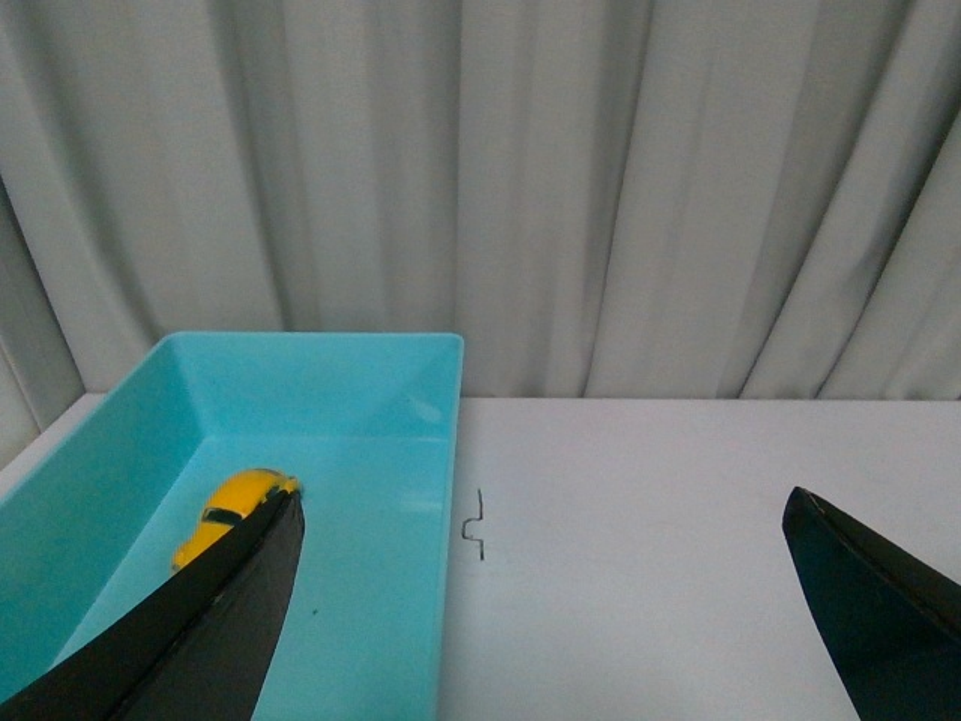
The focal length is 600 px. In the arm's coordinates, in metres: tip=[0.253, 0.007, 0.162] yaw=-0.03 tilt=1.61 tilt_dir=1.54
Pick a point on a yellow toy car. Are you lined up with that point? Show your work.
Yellow toy car: pixel (248, 488)
Where the gripper would land, going straight down: below the picture
Gap right in the picture ≈ -0.161 m
Gap up in the picture ≈ 0.241 m
Picture right, in the arm's axes = (cos(yaw), sin(yaw)) = (cos(-0.03), sin(-0.03)) = (1.000, -0.030)
Picture up, in the arm's axes = (-sin(yaw), cos(yaw)) = (0.030, 1.000)
Move = gap right * picture right + gap up * picture up = -0.161 * (1.000, -0.030) + 0.241 * (0.030, 1.000) = (-0.154, 0.246) m
New position = tip + move = (0.253, 0.007) + (-0.154, 0.246) = (0.099, 0.253) m
Distance to move = sqrt((-0.154)^2 + 0.246^2) = 0.290 m
Lined up (within 0.02 m)? 0.290 >= 0.02, so no
